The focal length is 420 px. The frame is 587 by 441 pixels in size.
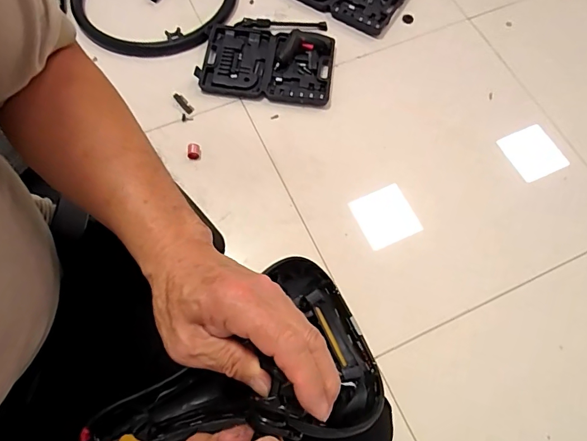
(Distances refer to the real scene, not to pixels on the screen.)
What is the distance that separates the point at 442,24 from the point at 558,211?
26.99 inches

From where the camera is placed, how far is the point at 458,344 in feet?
3.171

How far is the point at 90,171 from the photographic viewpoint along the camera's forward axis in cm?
31.6

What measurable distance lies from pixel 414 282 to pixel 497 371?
10.43 inches

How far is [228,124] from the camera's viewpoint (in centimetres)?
118.8

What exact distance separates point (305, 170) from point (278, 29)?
1.605 feet

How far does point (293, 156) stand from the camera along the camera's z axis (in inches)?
45.16

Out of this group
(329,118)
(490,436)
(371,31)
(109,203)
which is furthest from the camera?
(371,31)

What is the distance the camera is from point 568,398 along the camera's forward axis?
92.6 centimetres

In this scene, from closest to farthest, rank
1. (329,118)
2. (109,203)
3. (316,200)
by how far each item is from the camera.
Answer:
1. (109,203)
2. (316,200)
3. (329,118)

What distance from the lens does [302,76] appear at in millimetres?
1246

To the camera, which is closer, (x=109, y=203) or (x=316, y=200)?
(x=109, y=203)

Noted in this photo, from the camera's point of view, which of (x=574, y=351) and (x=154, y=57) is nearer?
(x=574, y=351)

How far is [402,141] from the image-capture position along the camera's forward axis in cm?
119.1

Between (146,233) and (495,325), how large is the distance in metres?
0.939

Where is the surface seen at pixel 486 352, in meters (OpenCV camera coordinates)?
(0.441, 0.304, 0.959)

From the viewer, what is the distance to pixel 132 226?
312mm

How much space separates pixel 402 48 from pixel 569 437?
3.702 ft

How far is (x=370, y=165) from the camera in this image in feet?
3.726

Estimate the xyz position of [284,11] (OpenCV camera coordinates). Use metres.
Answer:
(-0.030, -0.671, 1.362)

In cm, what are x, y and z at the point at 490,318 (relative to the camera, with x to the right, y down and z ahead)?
(47.2, 23.6, 100.6)

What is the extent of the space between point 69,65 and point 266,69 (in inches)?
39.24

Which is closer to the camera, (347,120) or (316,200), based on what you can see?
(316,200)
